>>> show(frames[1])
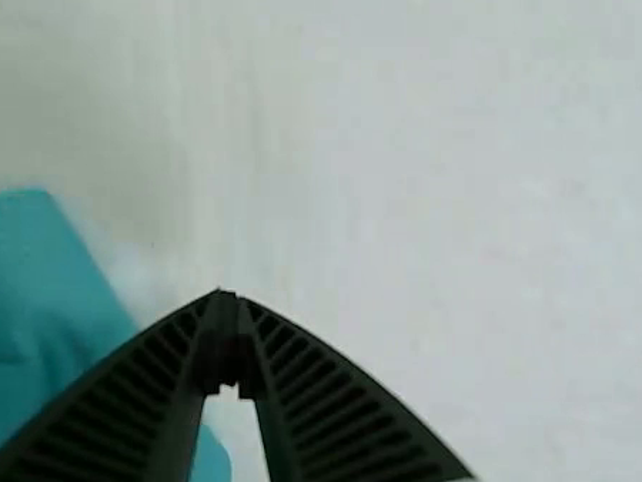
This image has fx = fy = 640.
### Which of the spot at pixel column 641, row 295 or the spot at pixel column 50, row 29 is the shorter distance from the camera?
the spot at pixel column 50, row 29

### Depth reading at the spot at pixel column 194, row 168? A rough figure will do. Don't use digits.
fourteen centimetres

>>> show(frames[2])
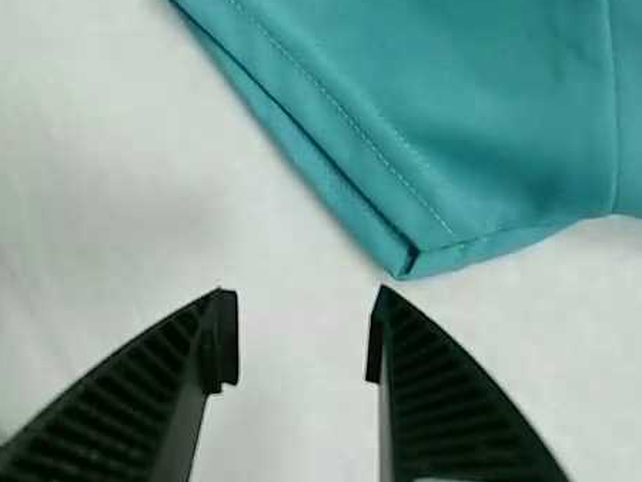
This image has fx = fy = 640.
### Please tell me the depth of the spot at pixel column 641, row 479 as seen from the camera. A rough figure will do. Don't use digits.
nineteen centimetres

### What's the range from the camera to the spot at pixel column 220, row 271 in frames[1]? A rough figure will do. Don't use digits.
fifteen centimetres

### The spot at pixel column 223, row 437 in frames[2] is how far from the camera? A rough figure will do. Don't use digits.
nineteen centimetres

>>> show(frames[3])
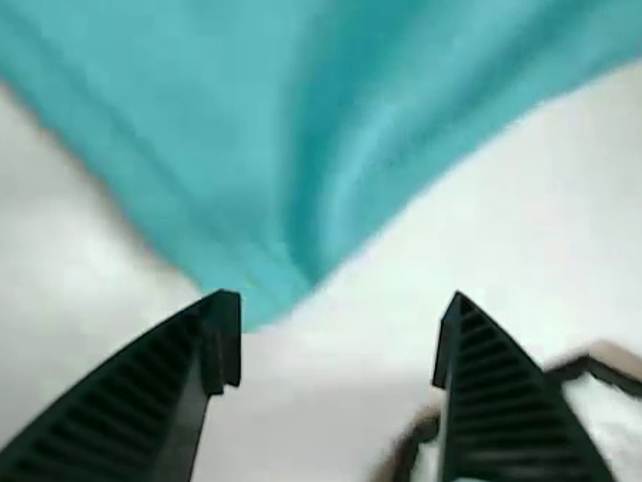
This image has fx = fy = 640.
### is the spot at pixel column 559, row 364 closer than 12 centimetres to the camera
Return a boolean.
false

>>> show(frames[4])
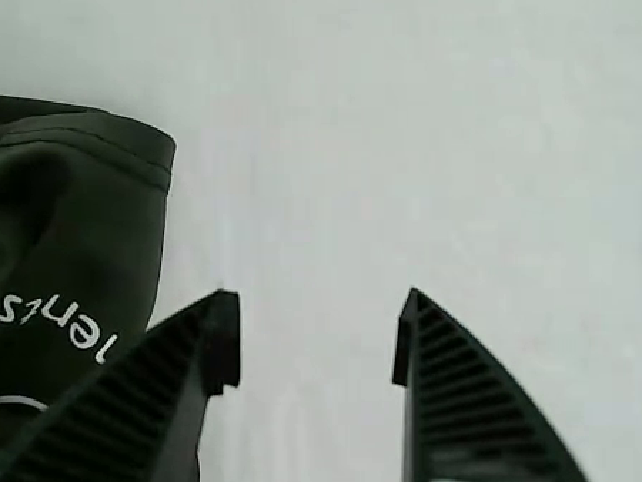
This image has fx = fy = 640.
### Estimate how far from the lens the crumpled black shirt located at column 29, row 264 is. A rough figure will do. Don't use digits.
twenty-two centimetres

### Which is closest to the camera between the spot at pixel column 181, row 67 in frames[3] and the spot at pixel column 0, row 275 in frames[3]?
the spot at pixel column 181, row 67 in frames[3]

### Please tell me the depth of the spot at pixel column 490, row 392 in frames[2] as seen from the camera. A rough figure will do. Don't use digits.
ten centimetres

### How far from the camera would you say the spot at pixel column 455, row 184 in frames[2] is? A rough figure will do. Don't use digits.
seventeen centimetres

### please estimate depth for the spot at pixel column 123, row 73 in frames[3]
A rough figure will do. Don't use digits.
fourteen centimetres

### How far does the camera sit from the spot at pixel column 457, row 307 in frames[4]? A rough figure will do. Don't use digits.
twenty-five centimetres

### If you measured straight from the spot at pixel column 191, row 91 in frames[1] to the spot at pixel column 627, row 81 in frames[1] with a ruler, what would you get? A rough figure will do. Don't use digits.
nine centimetres

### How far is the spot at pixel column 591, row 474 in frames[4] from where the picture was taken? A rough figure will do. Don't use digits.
twenty-five centimetres

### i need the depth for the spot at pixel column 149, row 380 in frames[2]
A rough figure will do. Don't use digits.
ten centimetres

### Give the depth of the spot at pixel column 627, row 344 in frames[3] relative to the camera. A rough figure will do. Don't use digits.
twenty-four centimetres

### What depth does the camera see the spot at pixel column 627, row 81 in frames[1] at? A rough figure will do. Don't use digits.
fourteen centimetres

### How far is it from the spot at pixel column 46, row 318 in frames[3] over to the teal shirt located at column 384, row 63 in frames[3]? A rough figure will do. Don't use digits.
eleven centimetres

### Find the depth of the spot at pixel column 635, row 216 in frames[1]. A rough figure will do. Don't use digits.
fifteen centimetres

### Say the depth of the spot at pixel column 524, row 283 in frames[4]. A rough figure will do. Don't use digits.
twenty-four centimetres

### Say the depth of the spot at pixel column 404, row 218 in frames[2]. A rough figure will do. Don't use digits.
eighteen centimetres

